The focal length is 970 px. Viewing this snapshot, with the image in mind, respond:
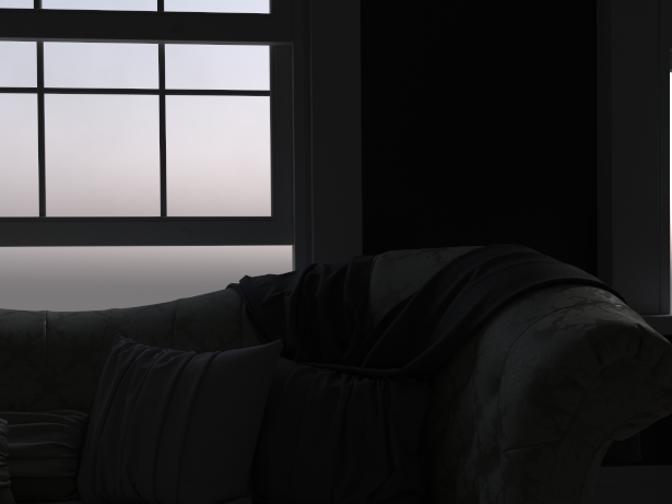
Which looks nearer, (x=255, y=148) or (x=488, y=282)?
(x=488, y=282)

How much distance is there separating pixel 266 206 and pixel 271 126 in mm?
288

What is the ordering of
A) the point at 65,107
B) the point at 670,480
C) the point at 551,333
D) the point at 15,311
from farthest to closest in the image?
the point at 670,480 → the point at 65,107 → the point at 15,311 → the point at 551,333

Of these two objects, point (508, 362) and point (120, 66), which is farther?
point (120, 66)

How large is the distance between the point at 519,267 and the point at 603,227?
1350mm

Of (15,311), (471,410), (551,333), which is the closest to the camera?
(551,333)

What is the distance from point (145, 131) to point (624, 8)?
181 cm

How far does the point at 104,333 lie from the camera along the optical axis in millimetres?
2866

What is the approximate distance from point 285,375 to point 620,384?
0.95m

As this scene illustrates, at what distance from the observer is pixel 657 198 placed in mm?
3654

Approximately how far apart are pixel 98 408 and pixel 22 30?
1.49 metres

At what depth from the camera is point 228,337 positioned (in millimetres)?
2844

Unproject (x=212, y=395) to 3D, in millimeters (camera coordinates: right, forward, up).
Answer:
(-318, 2466, -368)

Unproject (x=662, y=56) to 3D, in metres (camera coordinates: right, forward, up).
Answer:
(1.21, 3.71, 0.72)

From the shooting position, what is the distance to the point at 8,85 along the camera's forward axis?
3.43m

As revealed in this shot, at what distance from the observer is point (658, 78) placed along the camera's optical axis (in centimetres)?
372

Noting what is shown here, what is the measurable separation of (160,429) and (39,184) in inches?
53.0

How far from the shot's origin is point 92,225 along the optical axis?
135 inches

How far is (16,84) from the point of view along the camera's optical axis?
3434 mm

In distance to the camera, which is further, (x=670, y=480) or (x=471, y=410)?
(x=670, y=480)

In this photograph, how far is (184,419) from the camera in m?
2.43

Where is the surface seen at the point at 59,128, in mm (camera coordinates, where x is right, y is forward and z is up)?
(-986, 3450, 440)

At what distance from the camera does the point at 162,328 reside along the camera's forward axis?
2876 mm
